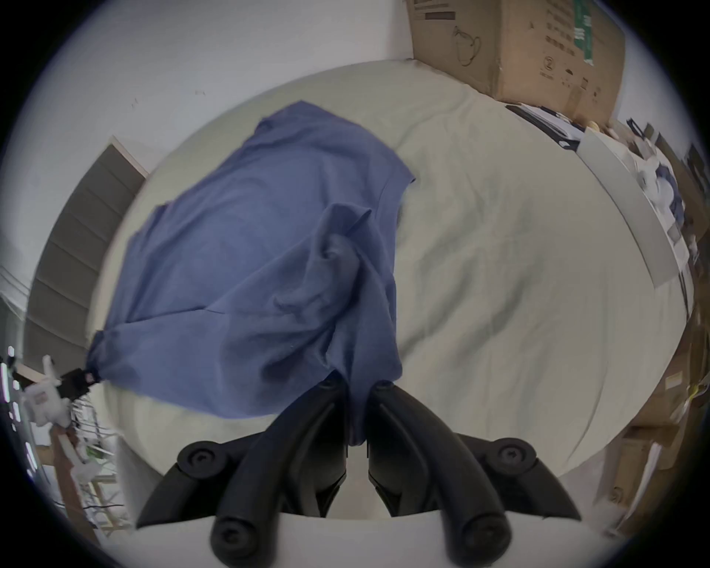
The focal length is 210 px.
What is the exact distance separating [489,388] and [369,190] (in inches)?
8.00

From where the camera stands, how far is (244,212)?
0.781 feet

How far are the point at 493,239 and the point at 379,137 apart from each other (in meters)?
0.20

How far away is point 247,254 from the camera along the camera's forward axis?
0.21 m

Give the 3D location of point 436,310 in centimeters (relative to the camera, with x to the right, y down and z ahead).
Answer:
(5.9, 1.8, 14.4)

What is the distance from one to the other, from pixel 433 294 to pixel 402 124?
257 mm

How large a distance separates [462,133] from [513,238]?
0.18m

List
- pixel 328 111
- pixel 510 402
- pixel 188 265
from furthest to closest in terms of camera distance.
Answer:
pixel 328 111 → pixel 188 265 → pixel 510 402

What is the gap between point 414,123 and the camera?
239 millimetres

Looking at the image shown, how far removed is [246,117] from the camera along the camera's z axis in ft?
1.43

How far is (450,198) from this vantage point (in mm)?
178

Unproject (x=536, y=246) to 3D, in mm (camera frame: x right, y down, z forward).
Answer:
(166, -34, 143)

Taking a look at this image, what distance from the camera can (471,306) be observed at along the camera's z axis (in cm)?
13.9

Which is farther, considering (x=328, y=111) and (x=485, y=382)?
(x=328, y=111)

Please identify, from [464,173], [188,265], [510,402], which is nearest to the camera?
[510,402]

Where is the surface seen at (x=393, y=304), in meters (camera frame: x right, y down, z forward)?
(0.028, 0.015, 0.151)

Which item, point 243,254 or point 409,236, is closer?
point 409,236

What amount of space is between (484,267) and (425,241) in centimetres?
5.4

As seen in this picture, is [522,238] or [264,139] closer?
[522,238]

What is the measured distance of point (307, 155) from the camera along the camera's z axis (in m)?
0.25

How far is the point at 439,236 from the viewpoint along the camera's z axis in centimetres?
16.5

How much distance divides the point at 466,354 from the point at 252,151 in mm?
426

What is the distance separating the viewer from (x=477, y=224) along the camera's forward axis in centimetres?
16.2
